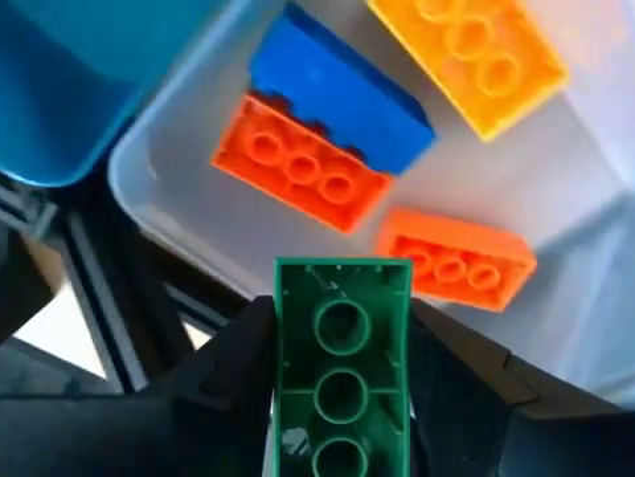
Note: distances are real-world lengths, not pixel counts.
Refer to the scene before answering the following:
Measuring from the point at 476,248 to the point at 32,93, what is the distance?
182 millimetres

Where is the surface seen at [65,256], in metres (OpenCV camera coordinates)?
(-0.083, 0.006, 0.134)

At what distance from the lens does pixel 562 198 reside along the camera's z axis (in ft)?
0.649

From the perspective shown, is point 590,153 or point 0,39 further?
point 590,153

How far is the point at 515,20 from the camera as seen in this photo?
0.132 meters

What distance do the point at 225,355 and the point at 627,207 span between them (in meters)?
0.199

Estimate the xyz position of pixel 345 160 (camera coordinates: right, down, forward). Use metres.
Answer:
(0.010, -0.029, 0.163)

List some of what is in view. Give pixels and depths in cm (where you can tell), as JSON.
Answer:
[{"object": "clear bin", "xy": [601, 266]}, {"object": "green brick", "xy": [343, 365], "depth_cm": 9.8}]

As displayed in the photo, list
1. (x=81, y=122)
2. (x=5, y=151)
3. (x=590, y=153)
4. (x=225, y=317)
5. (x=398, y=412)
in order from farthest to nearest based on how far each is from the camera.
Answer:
1. (x=225, y=317)
2. (x=590, y=153)
3. (x=81, y=122)
4. (x=5, y=151)
5. (x=398, y=412)

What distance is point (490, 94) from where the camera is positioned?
14.2 centimetres

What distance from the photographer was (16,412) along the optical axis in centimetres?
3.3

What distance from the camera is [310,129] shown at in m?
0.154

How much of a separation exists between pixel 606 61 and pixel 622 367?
0.380ft

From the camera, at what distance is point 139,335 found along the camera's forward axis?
0.122 m

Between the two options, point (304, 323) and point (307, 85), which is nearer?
point (304, 323)

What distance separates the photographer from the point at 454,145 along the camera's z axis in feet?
0.602

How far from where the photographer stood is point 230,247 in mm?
191

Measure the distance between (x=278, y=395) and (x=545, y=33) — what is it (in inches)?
6.08
